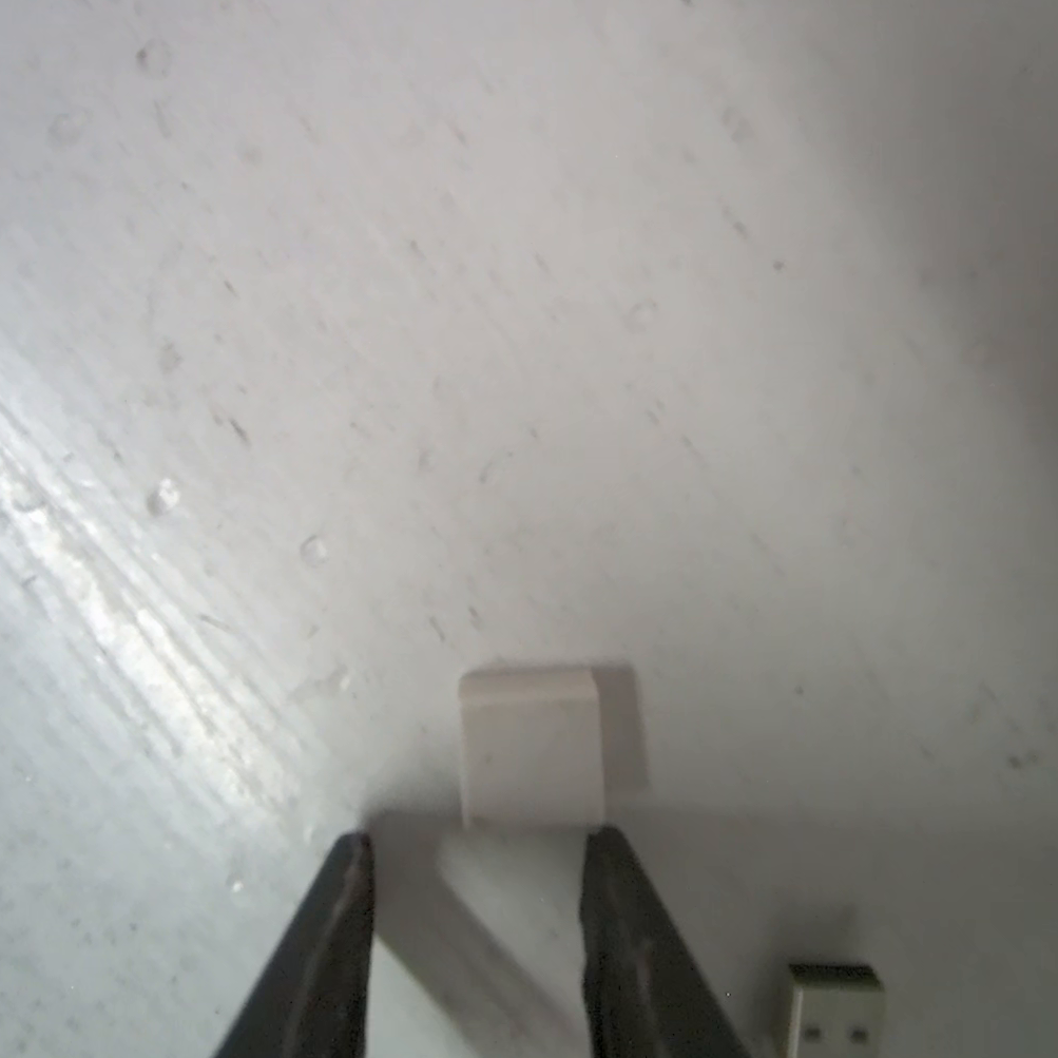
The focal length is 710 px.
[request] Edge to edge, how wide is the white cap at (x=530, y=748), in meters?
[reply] 0.018m
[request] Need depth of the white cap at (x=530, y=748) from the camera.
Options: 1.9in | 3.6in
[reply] 3.6in
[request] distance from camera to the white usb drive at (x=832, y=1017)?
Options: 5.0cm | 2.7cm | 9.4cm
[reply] 9.4cm
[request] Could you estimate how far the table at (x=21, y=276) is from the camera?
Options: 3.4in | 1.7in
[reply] 3.4in
